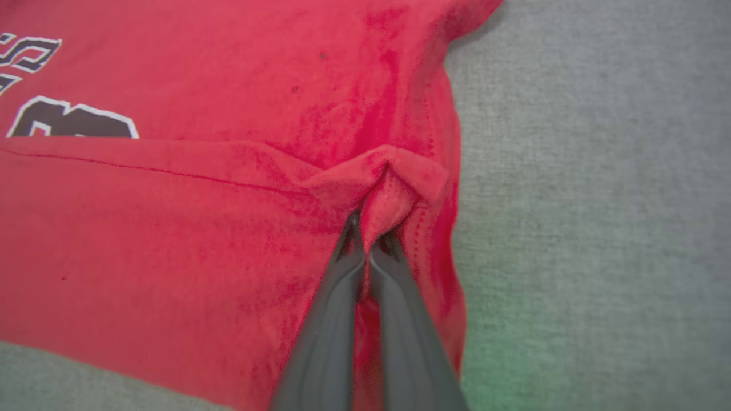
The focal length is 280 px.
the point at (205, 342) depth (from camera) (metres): 0.095
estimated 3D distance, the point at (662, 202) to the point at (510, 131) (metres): 0.058
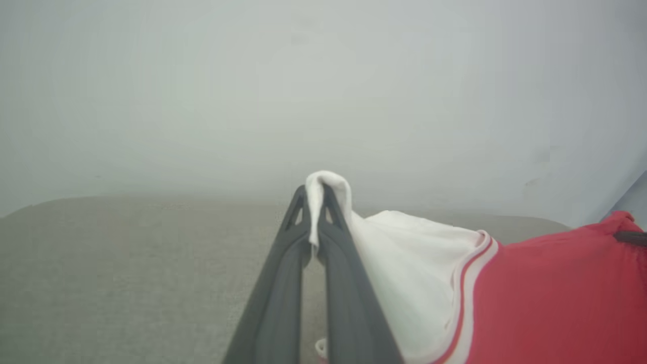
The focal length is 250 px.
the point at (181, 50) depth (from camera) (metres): 0.431
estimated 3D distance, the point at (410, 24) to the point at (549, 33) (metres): 0.319
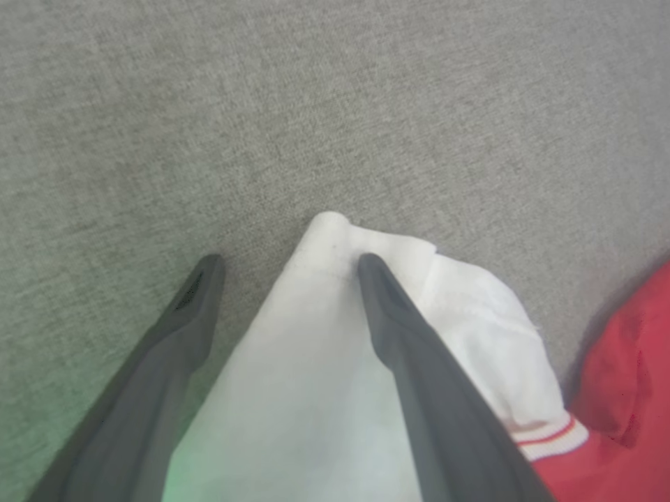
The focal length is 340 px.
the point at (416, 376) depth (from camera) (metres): 0.071
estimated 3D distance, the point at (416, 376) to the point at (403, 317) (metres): 0.014
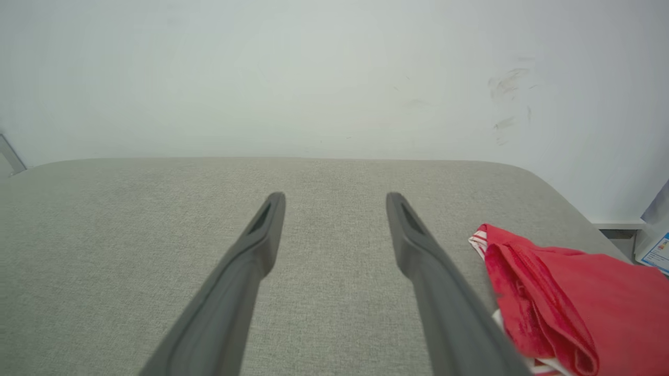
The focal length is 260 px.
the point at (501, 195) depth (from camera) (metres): 0.384
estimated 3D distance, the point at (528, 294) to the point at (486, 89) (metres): 0.498
